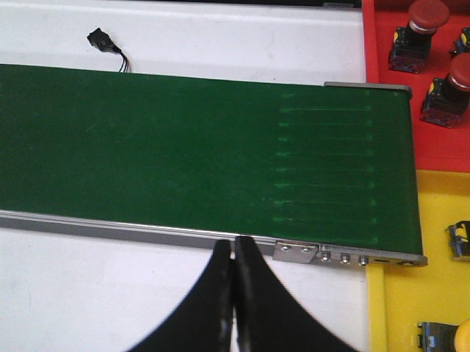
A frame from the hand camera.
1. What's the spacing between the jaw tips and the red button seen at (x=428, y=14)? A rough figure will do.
356 mm.
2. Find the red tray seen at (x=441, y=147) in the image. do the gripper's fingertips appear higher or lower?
In the image, the gripper's fingertips appear lower than the red tray seen at (x=441, y=147).
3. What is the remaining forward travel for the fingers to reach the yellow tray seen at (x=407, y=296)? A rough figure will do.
About 165 mm along the axis.
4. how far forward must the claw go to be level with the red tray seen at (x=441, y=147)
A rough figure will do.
Roughly 266 mm.
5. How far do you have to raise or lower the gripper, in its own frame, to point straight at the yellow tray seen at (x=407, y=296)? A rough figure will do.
I'd say 149 mm down.
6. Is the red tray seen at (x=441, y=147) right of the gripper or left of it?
Right!
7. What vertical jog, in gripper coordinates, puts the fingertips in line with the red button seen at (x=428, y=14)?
Go 86 mm up.
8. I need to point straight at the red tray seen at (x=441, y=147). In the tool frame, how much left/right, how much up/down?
It's 212 mm right and 42 mm down in the gripper's frame.
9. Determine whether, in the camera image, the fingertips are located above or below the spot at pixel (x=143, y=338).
The fingertips appear above the spot at pixel (x=143, y=338) in the camera image.
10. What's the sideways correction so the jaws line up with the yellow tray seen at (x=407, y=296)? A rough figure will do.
About 150 mm right, I think.
